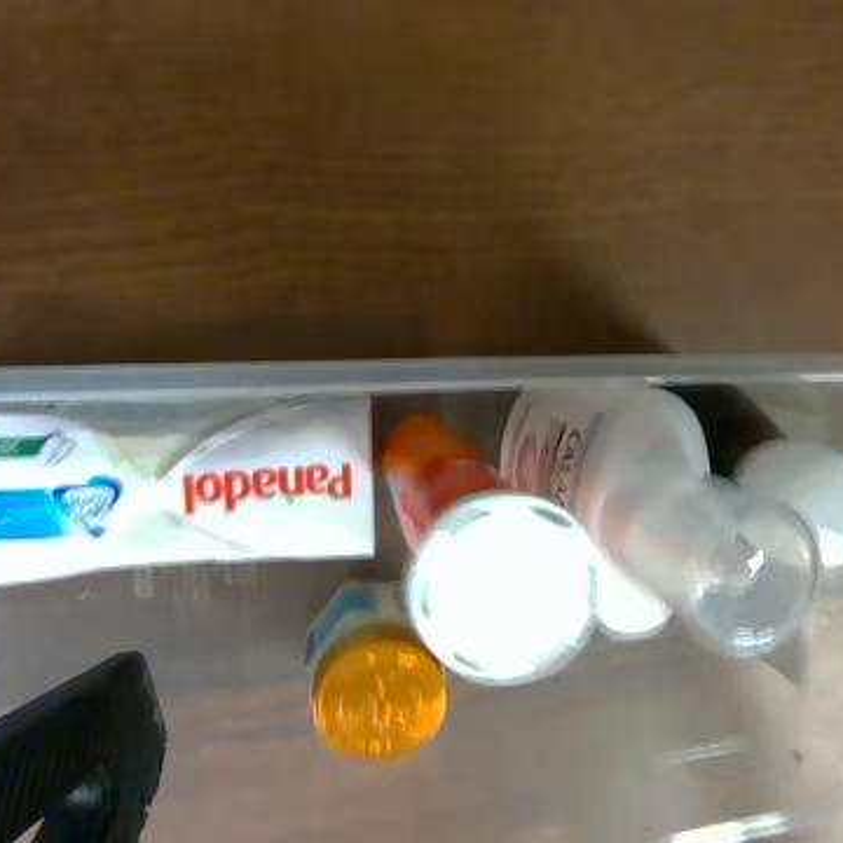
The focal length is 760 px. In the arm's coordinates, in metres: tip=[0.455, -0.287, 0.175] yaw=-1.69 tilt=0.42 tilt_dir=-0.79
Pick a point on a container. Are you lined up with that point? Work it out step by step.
Container: at (668, 741)
Going straight down, the gripper lands at: (466, 585)
Error right in the picture: about 0.111 m
Error up in the picture: about -0.127 m
Picture right, in the arm's axes = (cos(yaw), sin(yaw)) = (cos(-1.69), sin(-1.69)) = (-0.119, -0.993)
Picture up, in the arm's axes = (-sin(yaw), cos(yaw)) = (0.993, -0.119)
Move = error right * picture right + error up * picture up = 0.111 * (-0.119, -0.993) + (-0.127) * (0.993, -0.119) = (-0.139, -0.095) m
Target = tip + move = (0.455, -0.287) + (-0.139, -0.095) = (0.316, -0.382) m
Distance to move = sqrt((-0.139)^2 + (-0.095)^2) = 0.168 m
Lined up (within 0.02 m)? 0.168 >= 0.02, so no
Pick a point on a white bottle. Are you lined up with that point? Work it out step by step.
White bottle: at (710, 549)
Going straight down, the gripper lands at: (466, 585)
Error right in the picture: about 0.048 m
Error up in the picture: about 0.003 m
Picture right, in the arm's axes = (cos(yaw), sin(yaw)) = (cos(-1.69), sin(-1.69)) = (-0.119, -0.993)
Picture up, in the arm's axes = (-sin(yaw), cos(yaw)) = (0.993, -0.119)
Move = error right * picture right + error up * picture up = 0.048 * (-0.119, -0.993) + 0.003 * (0.993, -0.119) = (-0.003, -0.048) m
Target = tip + move = (0.455, -0.287) + (-0.003, -0.048) = (0.452, -0.335) m
Distance to move = sqrt((-0.003)^2 + (-0.048)^2) = 0.048 m
Lined up (within 0.02 m)? 0.048 >= 0.02, so no
